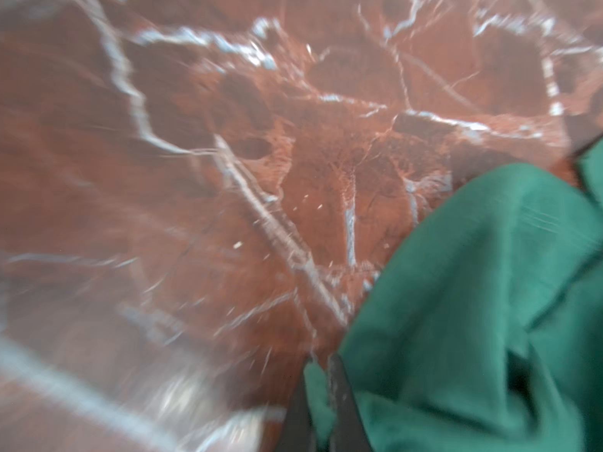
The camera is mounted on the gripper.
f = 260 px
viewer distance to pixel (373, 359) (cm)	11
camera range to pixel (228, 358) (cm)	11
straight-line distance pixel (373, 359) to pixel (54, 217) (cm)	13
spatial distance pixel (323, 112) to pixel (119, 224) (cm)	9
camera depth of pixel (54, 217) (cm)	11
camera depth of pixel (119, 224) (cm)	11
depth reading for pixel (323, 112) (cm)	11
